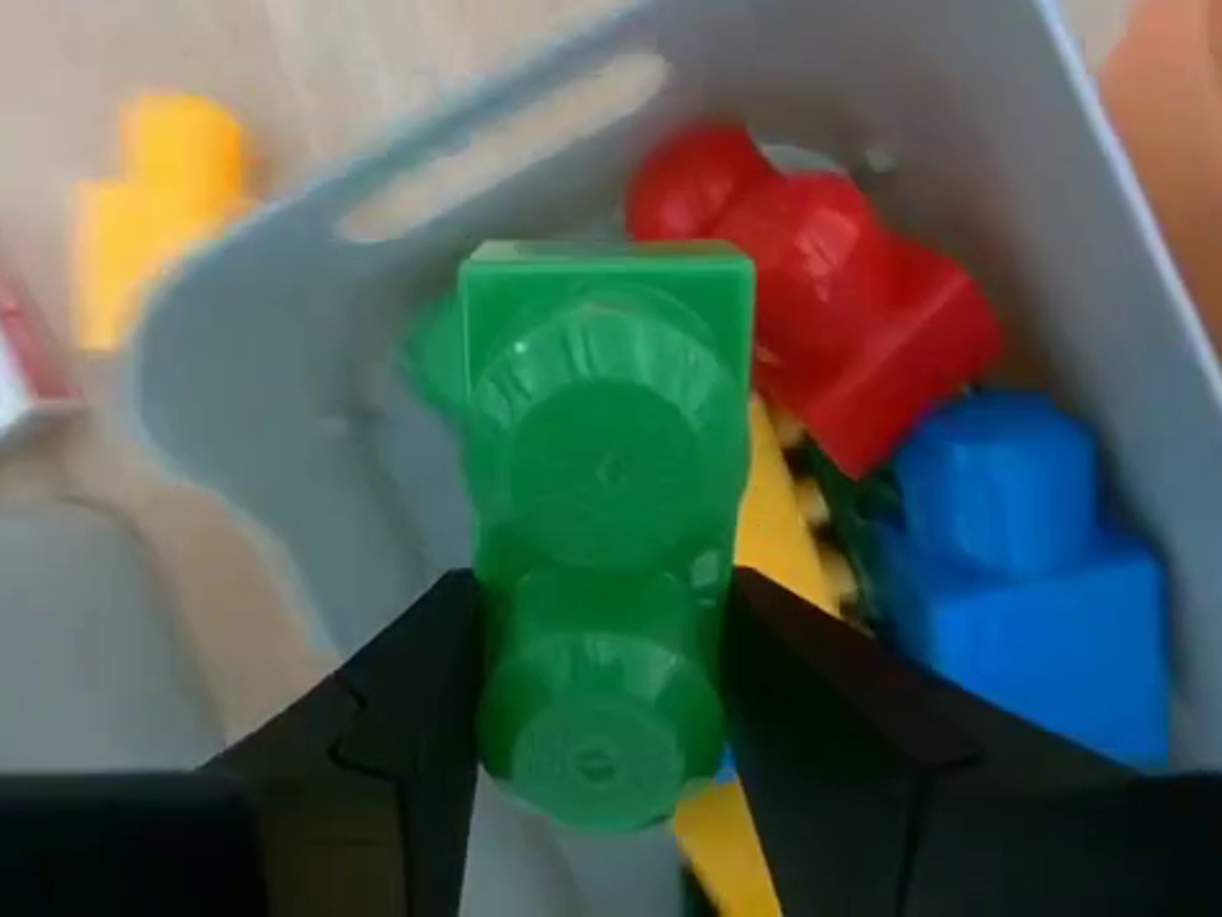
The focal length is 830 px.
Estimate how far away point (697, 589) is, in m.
0.093
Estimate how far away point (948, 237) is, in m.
0.135
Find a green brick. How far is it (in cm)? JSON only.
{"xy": [607, 481], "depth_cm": 8.3}
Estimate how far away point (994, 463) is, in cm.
12.1
